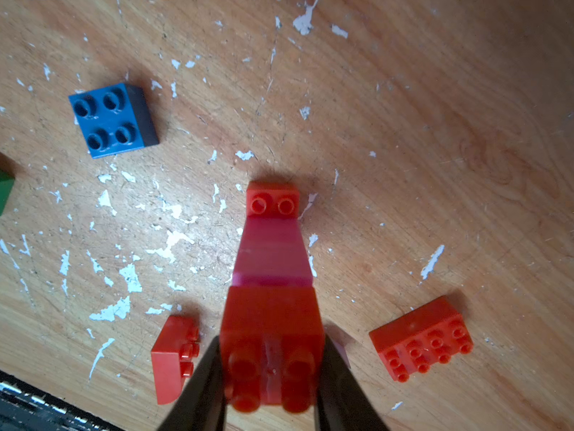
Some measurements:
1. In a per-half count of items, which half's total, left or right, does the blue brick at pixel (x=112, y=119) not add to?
Right
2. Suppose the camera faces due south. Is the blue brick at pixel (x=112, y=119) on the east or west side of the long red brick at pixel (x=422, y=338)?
East
